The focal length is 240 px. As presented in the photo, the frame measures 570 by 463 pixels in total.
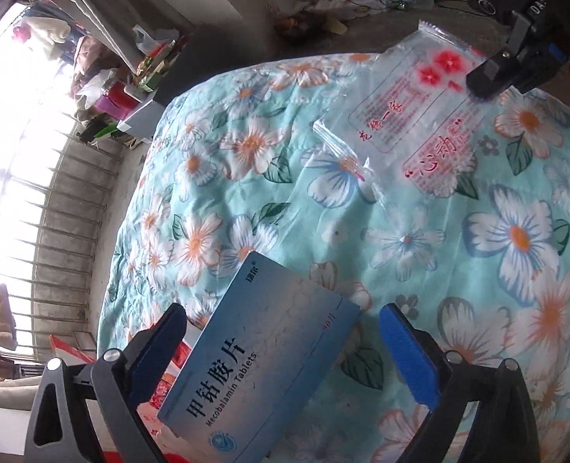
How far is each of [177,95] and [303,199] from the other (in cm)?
87.4

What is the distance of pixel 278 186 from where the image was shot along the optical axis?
19.1 centimetres

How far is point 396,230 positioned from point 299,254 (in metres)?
0.067

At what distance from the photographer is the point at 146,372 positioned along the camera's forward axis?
0.215 feet

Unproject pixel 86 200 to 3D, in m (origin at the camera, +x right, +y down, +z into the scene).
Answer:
(-1.672, -0.286, 1.478)

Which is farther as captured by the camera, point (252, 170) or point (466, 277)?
point (252, 170)

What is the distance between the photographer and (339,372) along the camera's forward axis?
0.422 feet

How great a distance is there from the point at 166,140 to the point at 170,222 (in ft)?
0.463

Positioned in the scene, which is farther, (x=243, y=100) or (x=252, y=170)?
(x=243, y=100)

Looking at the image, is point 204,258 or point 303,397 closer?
point 303,397

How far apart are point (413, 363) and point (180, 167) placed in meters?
0.268

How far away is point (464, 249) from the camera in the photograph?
115mm

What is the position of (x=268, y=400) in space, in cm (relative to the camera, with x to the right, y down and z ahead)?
(-0.8, 9.1, 10.6)

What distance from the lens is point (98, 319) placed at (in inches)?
53.32

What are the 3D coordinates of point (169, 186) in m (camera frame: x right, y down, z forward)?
(-0.136, -0.054, 0.254)

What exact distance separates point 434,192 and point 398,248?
4.7 centimetres

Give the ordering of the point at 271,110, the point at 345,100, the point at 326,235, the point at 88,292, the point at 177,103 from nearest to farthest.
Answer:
the point at 326,235 → the point at 345,100 → the point at 271,110 → the point at 177,103 → the point at 88,292

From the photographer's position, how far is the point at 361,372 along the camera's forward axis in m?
0.122

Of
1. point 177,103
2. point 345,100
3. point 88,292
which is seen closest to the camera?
point 345,100

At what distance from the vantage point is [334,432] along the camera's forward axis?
115 mm

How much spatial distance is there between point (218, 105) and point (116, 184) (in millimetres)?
1960

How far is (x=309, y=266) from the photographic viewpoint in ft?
0.515

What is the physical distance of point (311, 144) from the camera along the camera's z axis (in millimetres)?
185
